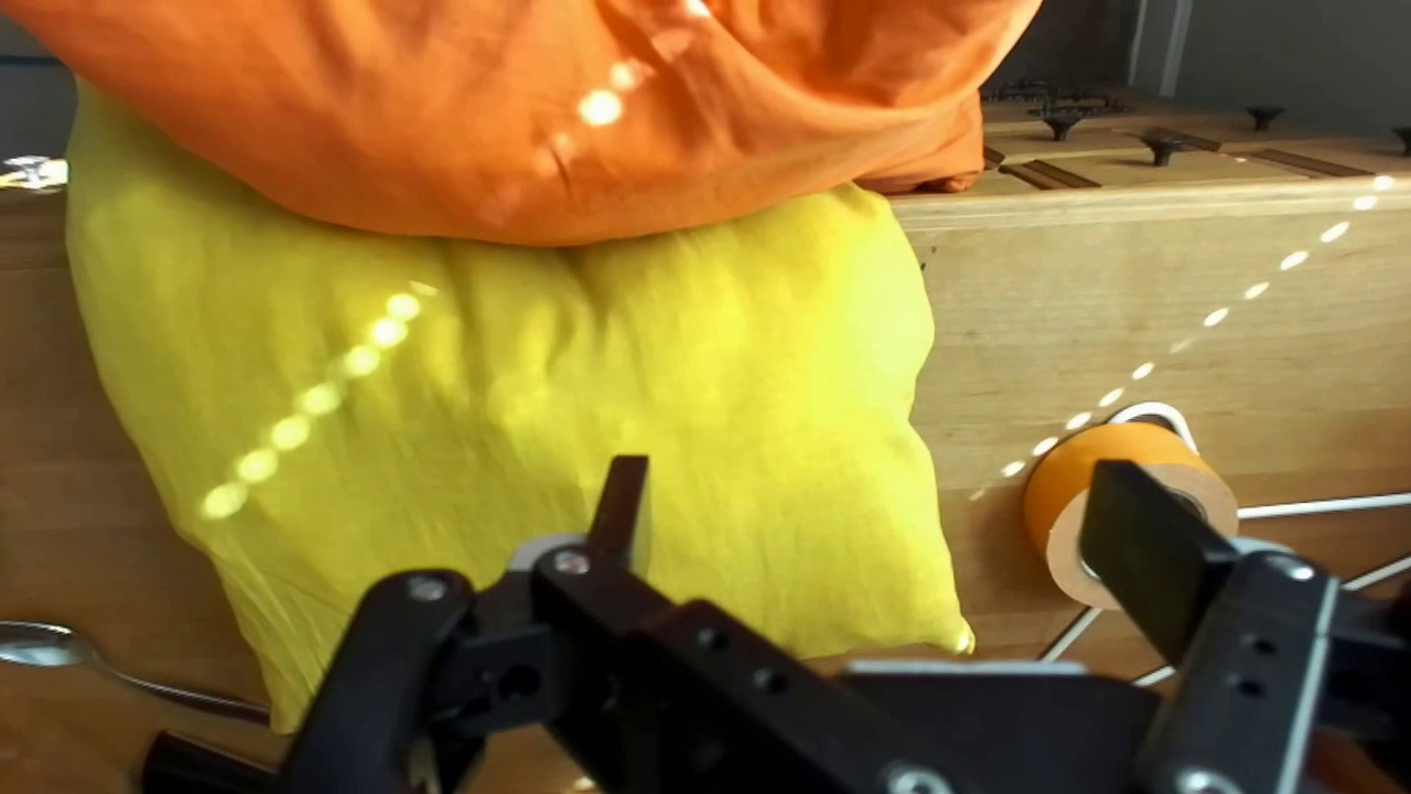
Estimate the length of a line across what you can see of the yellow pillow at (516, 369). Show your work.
True size ~ 40.7 cm
Edges: (121, 416), (931, 320)
Apparent size = sqrt((931 - 121)**2 + (416 - 320)**2) = 816 px
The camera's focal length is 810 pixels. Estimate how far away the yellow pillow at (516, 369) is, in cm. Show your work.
Depth = focal length * true size / apparent size = 810 * 40.7 / 816 = 40.4 cm
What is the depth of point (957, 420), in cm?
52.8
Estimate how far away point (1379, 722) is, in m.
0.113
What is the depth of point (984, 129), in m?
0.771
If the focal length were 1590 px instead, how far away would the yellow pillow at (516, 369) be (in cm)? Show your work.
Depth = focal length * true size / apparent size = 1590 * 40.7 / 816 = 79.3 cm
